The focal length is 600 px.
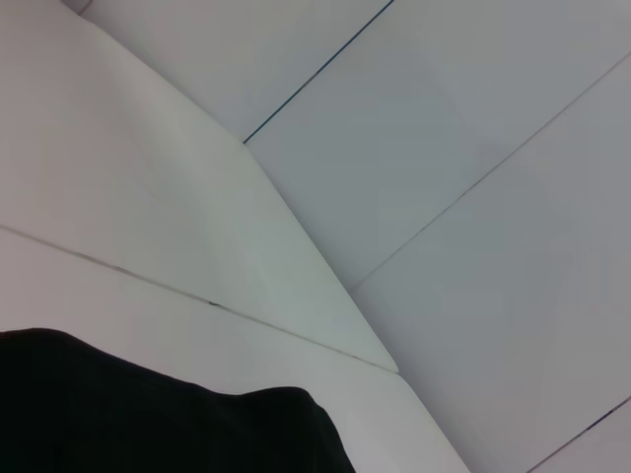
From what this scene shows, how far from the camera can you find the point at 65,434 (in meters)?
0.27

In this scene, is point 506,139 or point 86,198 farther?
point 506,139

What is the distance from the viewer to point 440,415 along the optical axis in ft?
2.84

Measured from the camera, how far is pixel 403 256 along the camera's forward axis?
3.106 feet

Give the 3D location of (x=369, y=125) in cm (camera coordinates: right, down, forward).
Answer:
(10.3, -19.5, 102.2)

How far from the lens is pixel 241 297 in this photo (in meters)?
0.58

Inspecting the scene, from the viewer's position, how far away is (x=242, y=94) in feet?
3.45

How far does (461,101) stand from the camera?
95.7cm

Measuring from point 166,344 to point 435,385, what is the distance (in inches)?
22.40

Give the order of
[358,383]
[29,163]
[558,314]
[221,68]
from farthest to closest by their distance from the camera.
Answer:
[221,68] → [558,314] → [358,383] → [29,163]

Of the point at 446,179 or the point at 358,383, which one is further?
the point at 446,179

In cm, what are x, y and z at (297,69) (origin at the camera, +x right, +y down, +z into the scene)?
(-2.0, -30.1, 106.2)

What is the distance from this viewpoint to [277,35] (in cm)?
100.4

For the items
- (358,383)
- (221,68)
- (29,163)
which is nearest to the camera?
(29,163)

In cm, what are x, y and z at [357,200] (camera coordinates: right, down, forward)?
(8.2, -6.6, 100.4)

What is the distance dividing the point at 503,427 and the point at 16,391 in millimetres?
709

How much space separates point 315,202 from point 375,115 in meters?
0.18

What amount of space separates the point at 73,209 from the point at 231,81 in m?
0.65

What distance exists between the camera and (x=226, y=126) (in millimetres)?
1087

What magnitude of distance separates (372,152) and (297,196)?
15.3 cm

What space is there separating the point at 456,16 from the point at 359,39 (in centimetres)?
17.2

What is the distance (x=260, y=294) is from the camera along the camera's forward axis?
0.63 metres
